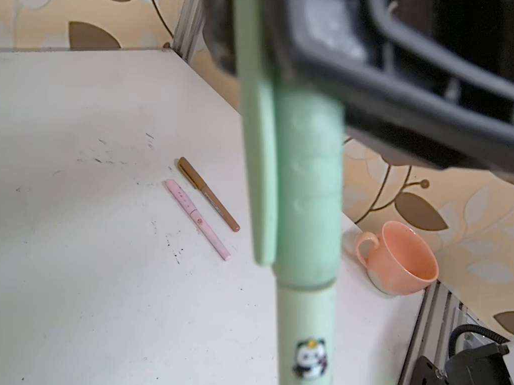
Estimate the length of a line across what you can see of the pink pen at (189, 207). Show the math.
True size ≈ 14.1 cm
Endpoints: (168, 179), (228, 259)
Size in the image = √((228 − 168)² + (259 − 179)²) = 100 px
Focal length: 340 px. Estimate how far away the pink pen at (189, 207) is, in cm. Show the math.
Distance from the camera = focal length × true size ÷ size in the image = 340 × 14.1 ÷ 100 = 47.9 cm
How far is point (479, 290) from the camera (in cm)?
67.2
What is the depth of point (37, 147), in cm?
40.5
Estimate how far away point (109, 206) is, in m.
0.406
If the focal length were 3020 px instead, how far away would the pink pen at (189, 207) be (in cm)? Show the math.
Distance from the camera = focal length × true size ÷ size in the image = 3020 × 14.1 ÷ 100 = 425.8 cm
